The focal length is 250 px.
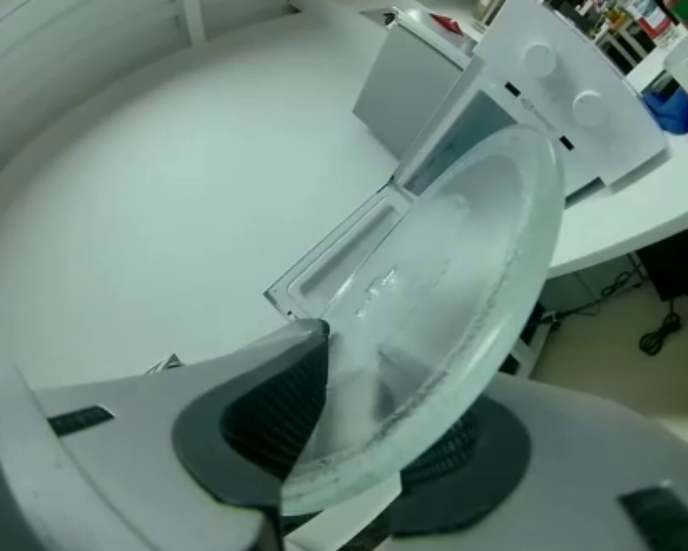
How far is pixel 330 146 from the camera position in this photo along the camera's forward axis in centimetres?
118.9

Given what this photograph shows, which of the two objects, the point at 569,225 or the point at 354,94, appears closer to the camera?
the point at 569,225

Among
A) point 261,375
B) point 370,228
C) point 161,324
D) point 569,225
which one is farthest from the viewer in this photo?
point 161,324

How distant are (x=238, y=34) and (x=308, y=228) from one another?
169.7 cm

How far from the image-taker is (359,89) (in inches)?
51.34

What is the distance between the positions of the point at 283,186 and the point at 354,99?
743 mm

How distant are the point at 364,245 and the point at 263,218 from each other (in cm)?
69.9

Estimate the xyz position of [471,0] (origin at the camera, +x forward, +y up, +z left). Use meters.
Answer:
(1.787, 3.394, -1.603)

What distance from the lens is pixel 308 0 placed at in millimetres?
1322

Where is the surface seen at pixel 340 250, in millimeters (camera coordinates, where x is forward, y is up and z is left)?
(503, 49, 7)

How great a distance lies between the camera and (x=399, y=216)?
544 millimetres

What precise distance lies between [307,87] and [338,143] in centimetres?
47.8

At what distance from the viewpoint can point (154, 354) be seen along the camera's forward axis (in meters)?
0.893

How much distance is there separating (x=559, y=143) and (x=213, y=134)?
141.6 centimetres

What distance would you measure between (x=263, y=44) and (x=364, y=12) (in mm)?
792

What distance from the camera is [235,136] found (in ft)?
3.681

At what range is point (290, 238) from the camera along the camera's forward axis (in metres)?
1.072

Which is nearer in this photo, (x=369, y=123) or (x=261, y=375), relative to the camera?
(x=261, y=375)

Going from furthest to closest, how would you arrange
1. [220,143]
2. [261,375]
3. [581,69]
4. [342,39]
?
[342,39], [220,143], [581,69], [261,375]

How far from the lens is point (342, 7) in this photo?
1.216 m

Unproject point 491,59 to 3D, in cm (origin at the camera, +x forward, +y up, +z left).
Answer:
(20.7, 25.6, -18.1)

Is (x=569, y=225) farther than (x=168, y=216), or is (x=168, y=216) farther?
(x=168, y=216)

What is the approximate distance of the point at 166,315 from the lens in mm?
928
